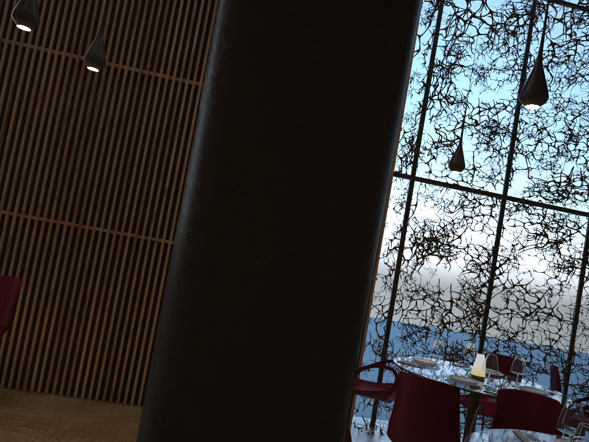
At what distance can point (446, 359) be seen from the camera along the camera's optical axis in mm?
6918

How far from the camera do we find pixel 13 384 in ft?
18.8

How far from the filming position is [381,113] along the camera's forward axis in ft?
2.19

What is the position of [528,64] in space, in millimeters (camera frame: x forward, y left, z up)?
(6782, -3118, 2267)

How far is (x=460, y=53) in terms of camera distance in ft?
22.8

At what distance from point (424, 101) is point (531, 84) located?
3.40 meters

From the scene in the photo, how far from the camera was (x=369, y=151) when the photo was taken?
658 mm

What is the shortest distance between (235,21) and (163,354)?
443 millimetres

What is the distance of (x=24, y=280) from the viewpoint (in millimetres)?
5730

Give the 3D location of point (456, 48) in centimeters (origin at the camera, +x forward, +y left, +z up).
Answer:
(685, -217, 250)

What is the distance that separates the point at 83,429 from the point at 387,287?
13.1 feet

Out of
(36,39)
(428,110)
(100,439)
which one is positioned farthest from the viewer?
(428,110)

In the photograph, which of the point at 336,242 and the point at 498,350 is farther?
the point at 498,350

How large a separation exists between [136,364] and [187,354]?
5733 millimetres

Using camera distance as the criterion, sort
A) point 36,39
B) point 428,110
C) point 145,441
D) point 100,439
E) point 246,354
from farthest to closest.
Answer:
point 428,110 → point 36,39 → point 100,439 → point 145,441 → point 246,354

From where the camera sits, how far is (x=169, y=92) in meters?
6.04

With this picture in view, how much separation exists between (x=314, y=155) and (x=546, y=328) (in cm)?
755

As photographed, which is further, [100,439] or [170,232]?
[170,232]

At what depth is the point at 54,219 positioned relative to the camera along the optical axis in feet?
19.2

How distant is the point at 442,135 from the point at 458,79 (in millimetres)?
825

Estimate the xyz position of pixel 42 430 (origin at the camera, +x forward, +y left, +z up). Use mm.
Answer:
(4710, 2324, -1810)

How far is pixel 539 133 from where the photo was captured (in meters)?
6.78

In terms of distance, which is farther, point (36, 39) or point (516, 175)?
point (516, 175)
